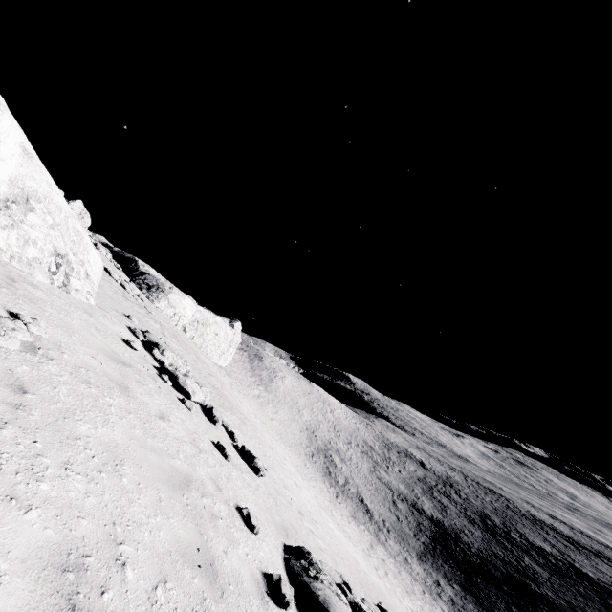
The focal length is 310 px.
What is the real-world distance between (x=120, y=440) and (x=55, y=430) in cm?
124

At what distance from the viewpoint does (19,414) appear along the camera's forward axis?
332cm

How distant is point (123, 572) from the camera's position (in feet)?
9.12

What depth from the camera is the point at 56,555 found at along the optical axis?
7.84 feet

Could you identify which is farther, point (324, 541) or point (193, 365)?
point (193, 365)

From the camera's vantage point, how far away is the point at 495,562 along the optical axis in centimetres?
4344

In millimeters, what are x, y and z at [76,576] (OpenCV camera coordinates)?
(-1788, 2109, 2389)

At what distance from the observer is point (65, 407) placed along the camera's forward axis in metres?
4.16

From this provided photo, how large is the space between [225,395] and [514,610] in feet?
138

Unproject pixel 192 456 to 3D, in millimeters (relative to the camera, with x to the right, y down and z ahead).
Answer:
(-2488, 3307, 6719)

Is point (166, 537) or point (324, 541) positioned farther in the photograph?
point (324, 541)

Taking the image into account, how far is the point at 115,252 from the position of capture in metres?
38.2

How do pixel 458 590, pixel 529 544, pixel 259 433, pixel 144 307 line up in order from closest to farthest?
pixel 259 433
pixel 144 307
pixel 458 590
pixel 529 544

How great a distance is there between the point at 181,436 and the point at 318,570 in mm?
4116

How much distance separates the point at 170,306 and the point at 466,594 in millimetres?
47494

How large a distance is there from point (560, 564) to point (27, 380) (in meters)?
75.3

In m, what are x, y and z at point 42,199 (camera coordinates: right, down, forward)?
(-7.41, -3.00, 8.61)

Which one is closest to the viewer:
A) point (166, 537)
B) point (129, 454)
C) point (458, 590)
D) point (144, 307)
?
point (166, 537)

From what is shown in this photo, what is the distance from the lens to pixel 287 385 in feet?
227

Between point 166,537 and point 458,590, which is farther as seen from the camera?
point 458,590

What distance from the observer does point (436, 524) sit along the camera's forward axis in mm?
48781

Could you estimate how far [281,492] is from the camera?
12.3m

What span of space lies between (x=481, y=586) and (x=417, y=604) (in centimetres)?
1898
